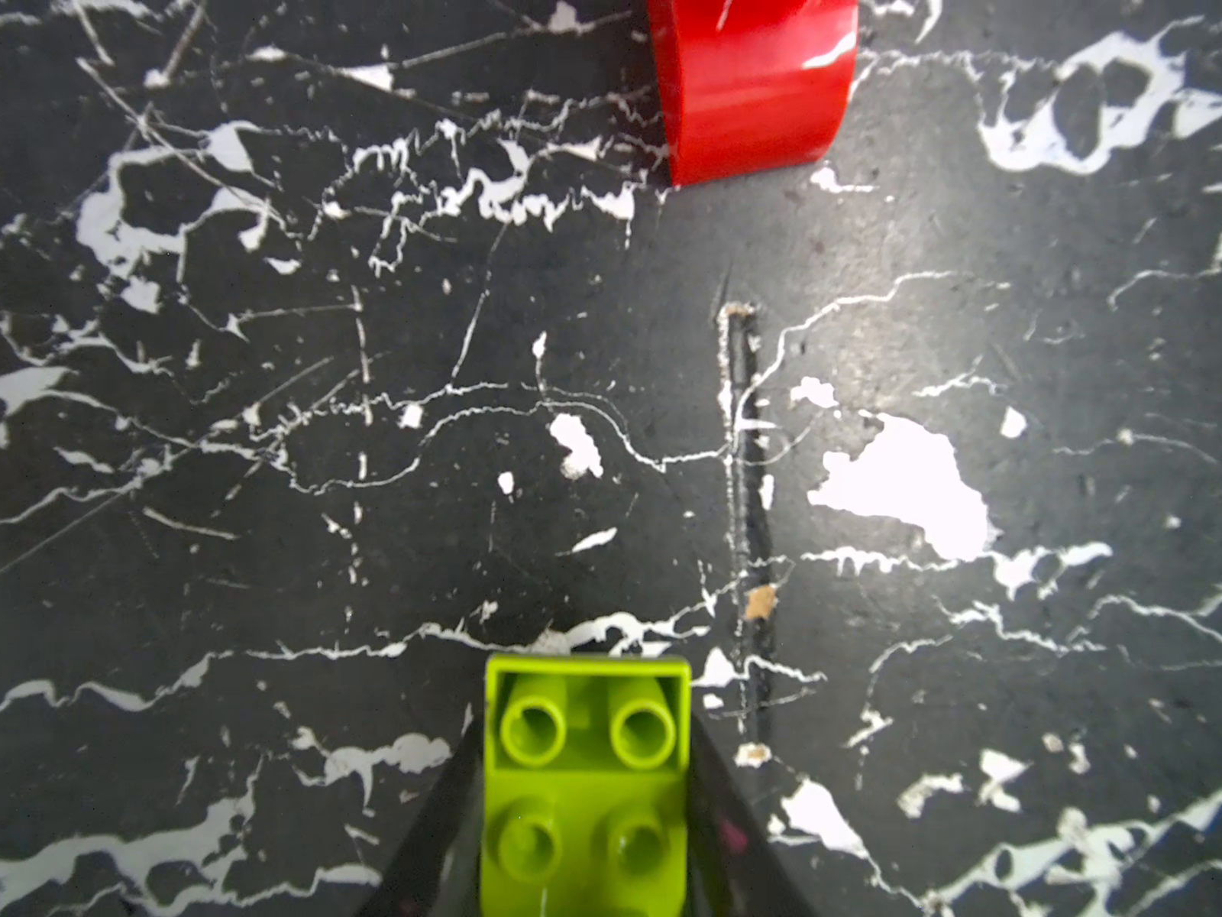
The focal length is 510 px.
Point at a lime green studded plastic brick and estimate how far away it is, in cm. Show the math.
Location: (588, 717)
Opposite edges: (486, 785), (685, 790)
Size in pixels = √((685 − 486)² + (790 − 785)²) = 199 px
Physical size ≈ 2.8 cm
Depth = focal length × physical size / size in pixels = 510 × 2.8 / 199 = 7.2 cm
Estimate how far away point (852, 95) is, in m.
0.104
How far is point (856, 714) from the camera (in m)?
0.116
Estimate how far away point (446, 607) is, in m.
0.112
